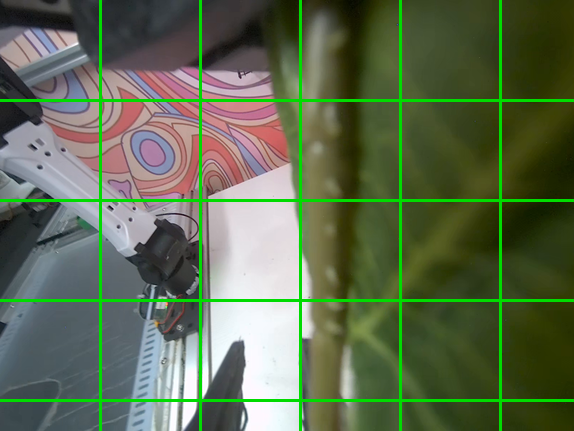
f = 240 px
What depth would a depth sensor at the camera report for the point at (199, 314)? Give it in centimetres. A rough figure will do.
42 centimetres.

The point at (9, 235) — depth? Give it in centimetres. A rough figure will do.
80 centimetres.

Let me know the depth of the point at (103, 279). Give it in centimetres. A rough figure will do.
55 centimetres.

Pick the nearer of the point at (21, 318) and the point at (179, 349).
The point at (179, 349).

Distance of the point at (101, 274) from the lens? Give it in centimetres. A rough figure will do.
56 centimetres.

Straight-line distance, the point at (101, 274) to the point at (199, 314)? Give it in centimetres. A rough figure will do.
32 centimetres.

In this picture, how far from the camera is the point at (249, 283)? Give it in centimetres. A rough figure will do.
45 centimetres.

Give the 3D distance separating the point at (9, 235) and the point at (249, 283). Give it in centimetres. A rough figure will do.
98 centimetres.

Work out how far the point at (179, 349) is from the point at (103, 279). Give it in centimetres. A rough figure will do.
30 centimetres.

